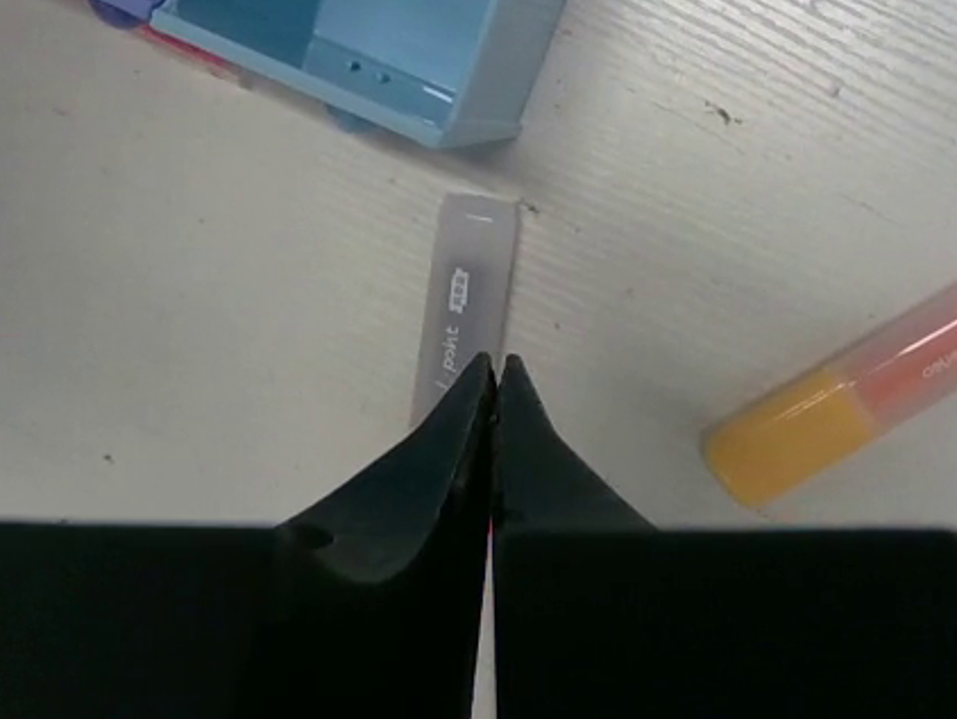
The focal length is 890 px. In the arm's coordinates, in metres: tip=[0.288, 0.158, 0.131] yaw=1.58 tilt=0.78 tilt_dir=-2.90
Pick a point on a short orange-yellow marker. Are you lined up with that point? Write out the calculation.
Short orange-yellow marker: pixel (919, 364)
Where the gripper would land if it went straight down: (598, 277)
Gap right in the image: about 0.089 m
Gap up in the image: about -0.018 m
Image right, in the arm's axes = (cos(yaw), sin(yaw)) = (cos(1.58), sin(1.58)) = (-0.009, 1.000)
Image up, in the arm's axes = (-sin(yaw), cos(yaw)) = (-1.000, -0.009)
Move = gap right * image right + gap up * image up = 0.089 * (-0.009, 1.000) + (-0.018) * (-1.000, -0.009) = (0.017, 0.089) m
Goal = tip + move = (0.288, 0.158) + (0.017, 0.089) = (0.305, 0.247) m
Length of the move = sqrt(0.017^2 + 0.089^2) = 0.091 m
Lined up (within 0.02 m)? 0.091 >= 0.02, so no
